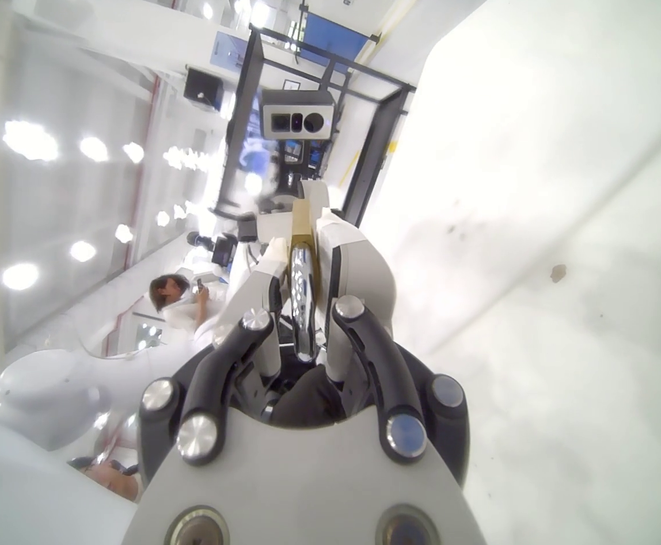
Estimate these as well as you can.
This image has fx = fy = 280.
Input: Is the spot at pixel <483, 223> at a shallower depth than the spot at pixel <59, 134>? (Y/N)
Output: Y
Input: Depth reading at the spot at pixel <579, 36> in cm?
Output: around 21.8 cm
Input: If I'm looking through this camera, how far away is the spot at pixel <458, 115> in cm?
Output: around 37.9 cm
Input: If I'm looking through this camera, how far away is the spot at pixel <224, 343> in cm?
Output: around 8.1 cm
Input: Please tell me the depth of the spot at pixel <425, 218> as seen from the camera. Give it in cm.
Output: around 40.5 cm
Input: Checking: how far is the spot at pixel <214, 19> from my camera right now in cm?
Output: around 360.2 cm
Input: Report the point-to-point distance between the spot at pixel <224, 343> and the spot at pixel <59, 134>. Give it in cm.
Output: around 415.6 cm
